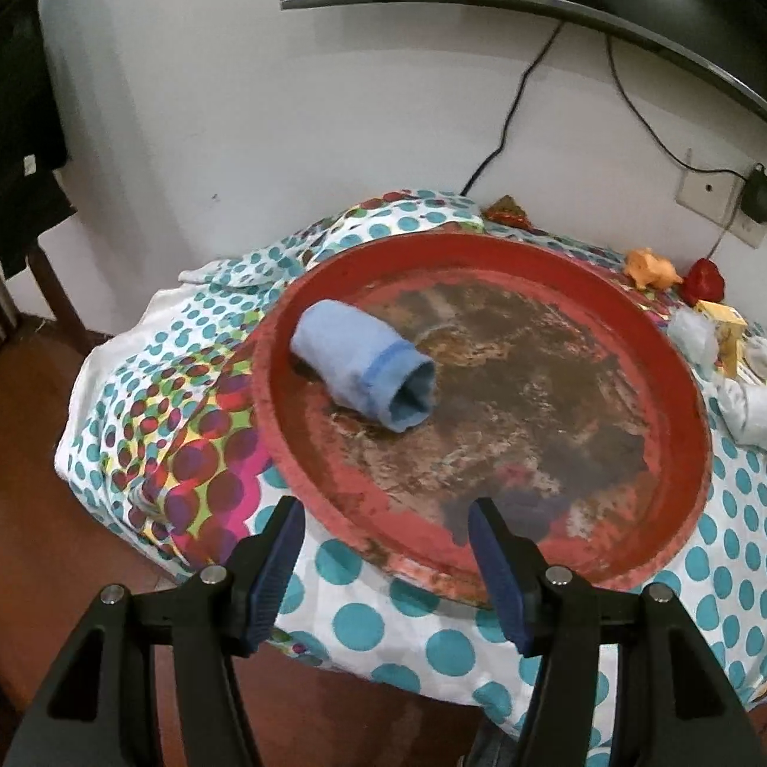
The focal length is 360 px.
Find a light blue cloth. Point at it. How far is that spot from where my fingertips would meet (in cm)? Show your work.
Where the fingertips would meet: pixel (384, 501), depth ≈ 13.1 cm
Light blue cloth: pixel (373, 372), depth ≈ 18.6 cm
Ahead = object depth − fingertip depth = 18.6 − 13.1 = 5.5 cm
Right of the fingertips ≈ -0.6 cm
Down from the fingertips ≈ -5.2 cm
Total distance = √(ahead² + right² + down²) = √(5.5² + (-0.6)² + (-5.2)²) = 7.6 cm
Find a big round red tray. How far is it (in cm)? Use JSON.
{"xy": [570, 412], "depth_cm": 23.1}
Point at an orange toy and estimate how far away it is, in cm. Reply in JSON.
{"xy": [646, 268], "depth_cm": 32.5}
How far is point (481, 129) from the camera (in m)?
0.35
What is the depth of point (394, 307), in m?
0.30
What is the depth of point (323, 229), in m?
0.47
